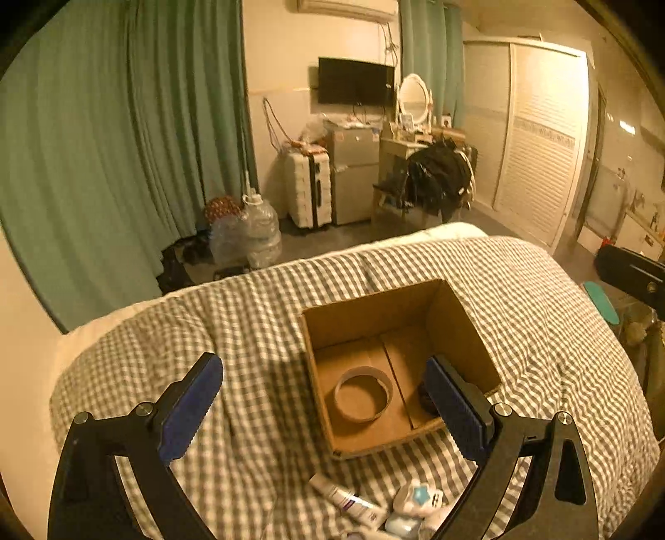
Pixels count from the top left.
Query: What depth would a depth sensor at the camera report for the bed at <257, 316> (centimetres)?
Result: around 43 cm
Query: Tell me: the cardboard box at <452, 316> or the tube at <348, 500>, which is nearer the camera?
Result: the tube
Query: is pixel <260, 151> behind the tape roll at <362, 393> depth-wise
True or false?
Result: true
Query: Pixel <456, 174> is it farther from camera than pixel <330, 177>? True or false?
Result: false
Query: Tell me how far into the scene pixel <230, 195> sits, measured from the camera. (in centimetres)
Result: around 205 cm
Query: camera to pixel <148, 201> distance pls
(in centimetres)
Result: around 160 cm
